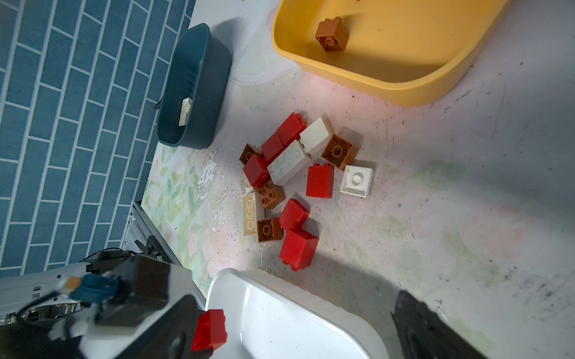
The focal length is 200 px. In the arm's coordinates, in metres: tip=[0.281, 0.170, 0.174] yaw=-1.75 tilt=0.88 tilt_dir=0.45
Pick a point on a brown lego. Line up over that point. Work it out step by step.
Brown lego: at (332, 36)
Where the gripper would land: (376, 261)
Offset right in the picture ≈ -0.026 m
Offset up in the picture ≈ 0.267 m
Picture right, in the arm's axes = (cos(yaw), sin(yaw)) = (cos(-1.75), sin(-1.75)) = (-0.178, -0.984)
Picture up, in the arm's axes = (-sin(yaw), cos(yaw)) = (0.984, -0.178)
Move = offset right × picture right + offset up × picture up = -0.026 × (-0.178, -0.984) + 0.267 × (0.984, -0.178) = (0.267, -0.022) m
Goal = tip + move = (0.281, 0.170) + (0.267, -0.022) = (0.548, 0.148) m
Distance to move = √(0.267² + (-0.022)²) = 0.268 m
Lined up to begin with (within 0.02 m)? 0.268 ≥ 0.02, so no
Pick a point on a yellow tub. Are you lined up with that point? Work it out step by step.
Yellow tub: at (416, 42)
Where the gripper would land: (376, 261)
Offset right in the picture ≈ 0.063 m
Offset up in the picture ≈ 0.228 m
Picture right, in the arm's axes = (cos(yaw), sin(yaw)) = (cos(-1.75), sin(-1.75)) = (-0.178, -0.984)
Picture up, in the arm's axes = (-sin(yaw), cos(yaw)) = (0.984, -0.178)
Move = offset right × picture right + offset up × picture up = 0.063 × (-0.178, -0.984) + 0.228 × (0.984, -0.178) = (0.213, -0.103) m
Goal = tip + move = (0.281, 0.170) + (0.213, -0.103) = (0.494, 0.067) m
Distance to move = √(0.213² + (-0.103)²) = 0.237 m
Lined up (within 0.02 m)? 0.237 ≥ 0.02, so no
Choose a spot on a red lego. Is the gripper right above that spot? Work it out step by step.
Red lego: at (320, 173)
Where the gripper would land: (376, 261)
Offset right in the picture ≈ -0.058 m
Offset up in the picture ≈ 0.099 m
Picture right, in the arm's axes = (cos(yaw), sin(yaw)) = (cos(-1.75), sin(-1.75)) = (-0.178, -0.984)
Picture up, in the arm's axes = (-sin(yaw), cos(yaw)) = (0.984, -0.178)
Move = offset right × picture right + offset up × picture up = -0.058 × (-0.178, -0.984) + 0.099 × (0.984, -0.178) = (0.108, 0.039) m
Goal = tip + move = (0.281, 0.170) + (0.108, 0.039) = (0.389, 0.209) m
Distance to move = √(0.108² + 0.039²) = 0.115 m
Lined up (within 0.02 m)? 0.115 ≥ 0.02, so no
